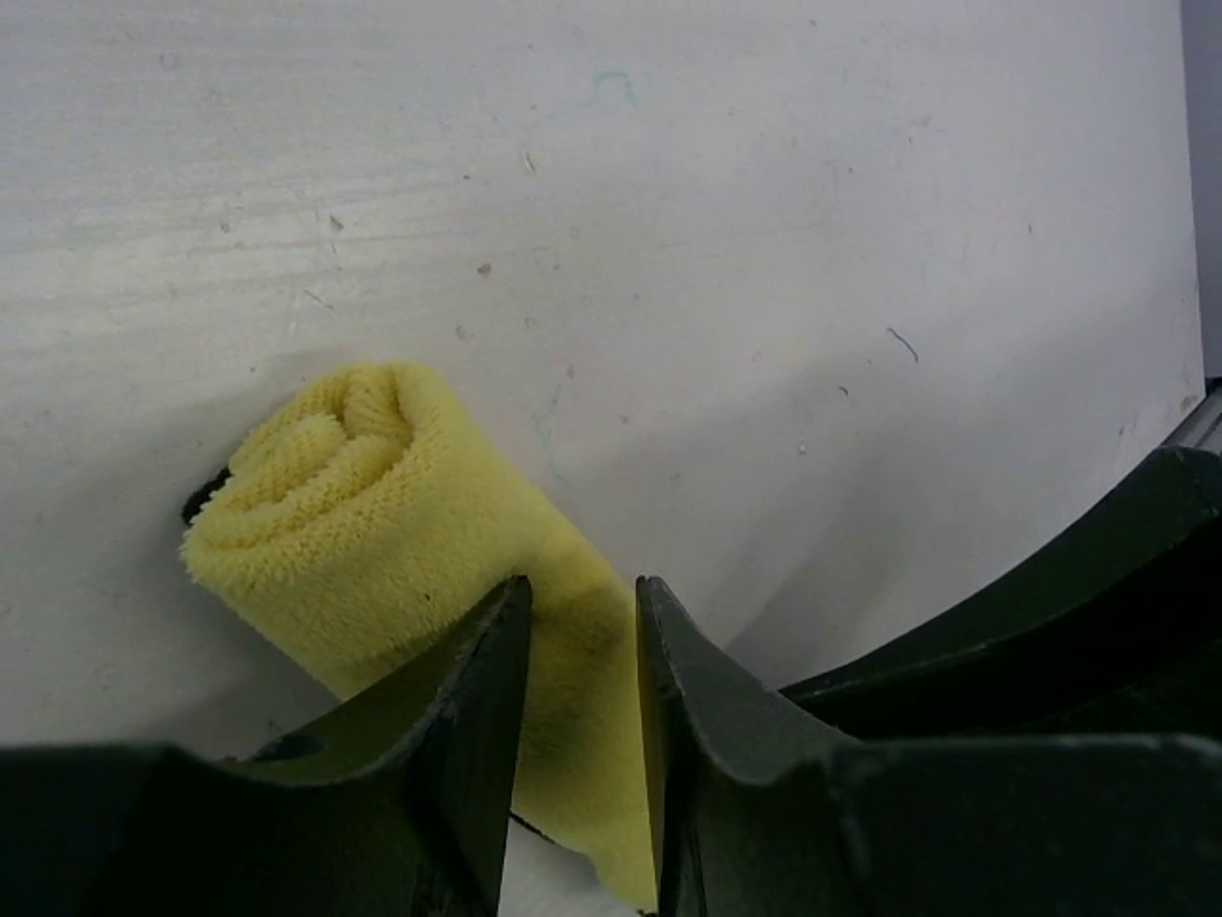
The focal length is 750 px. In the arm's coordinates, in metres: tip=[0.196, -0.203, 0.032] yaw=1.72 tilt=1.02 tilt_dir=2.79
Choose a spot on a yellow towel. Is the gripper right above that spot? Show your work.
Yellow towel: at (367, 516)
Where the gripper would land: (571, 585)
Error right in the image ≈ -0.044 m
Error up in the image ≈ 0.017 m
Image right, in the arm's axes = (cos(yaw), sin(yaw)) = (cos(1.72), sin(1.72)) = (-0.149, 0.989)
Image up, in the arm's axes = (-sin(yaw), cos(yaw)) = (-0.989, -0.149)
Move = error right × image right + error up × image up = -0.044 × (-0.149, 0.989) + 0.017 × (-0.989, -0.149) = (-0.010, -0.046) m
New position = tip + move = (0.196, -0.203) + (-0.010, -0.046) = (0.186, -0.249) m
Length of the move = √((-0.010)² + (-0.046)²) = 0.047 m
Lined up (within 0.02 m)? 0.047 ≥ 0.02, so no
